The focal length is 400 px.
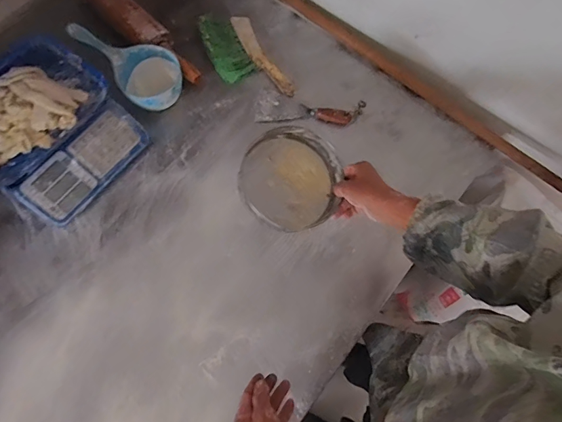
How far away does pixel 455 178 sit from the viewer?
0.848m

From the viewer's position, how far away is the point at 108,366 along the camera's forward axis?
69.1 cm

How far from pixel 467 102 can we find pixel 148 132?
0.678 m

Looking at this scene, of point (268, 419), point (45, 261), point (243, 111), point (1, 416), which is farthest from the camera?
point (243, 111)

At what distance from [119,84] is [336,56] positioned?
46.4 centimetres

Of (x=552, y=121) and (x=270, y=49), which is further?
(x=270, y=49)

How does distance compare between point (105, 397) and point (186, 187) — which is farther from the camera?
point (186, 187)

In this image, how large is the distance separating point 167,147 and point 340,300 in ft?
1.541

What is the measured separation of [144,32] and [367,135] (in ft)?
1.734

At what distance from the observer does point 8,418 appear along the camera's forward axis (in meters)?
0.659

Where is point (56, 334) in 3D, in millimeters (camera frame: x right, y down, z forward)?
(-394, 217, 701)

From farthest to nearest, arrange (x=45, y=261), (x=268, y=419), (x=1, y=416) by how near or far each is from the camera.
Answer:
(x=45, y=261) > (x=1, y=416) > (x=268, y=419)

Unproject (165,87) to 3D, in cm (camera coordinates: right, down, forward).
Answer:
(-23.8, -25.5, 82.3)

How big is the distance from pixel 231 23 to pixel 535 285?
824 millimetres

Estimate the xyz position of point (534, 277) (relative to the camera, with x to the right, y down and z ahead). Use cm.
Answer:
(25.4, 6.7, 39.9)

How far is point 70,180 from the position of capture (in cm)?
76.0

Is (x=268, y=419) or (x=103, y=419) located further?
(x=103, y=419)

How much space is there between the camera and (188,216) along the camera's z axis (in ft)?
2.599

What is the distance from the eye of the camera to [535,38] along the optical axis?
0.669 meters

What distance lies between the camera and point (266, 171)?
0.649 metres

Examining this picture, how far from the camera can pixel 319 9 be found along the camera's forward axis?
3.012 feet

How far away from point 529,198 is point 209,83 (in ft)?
2.532

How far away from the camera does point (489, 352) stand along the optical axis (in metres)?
0.321
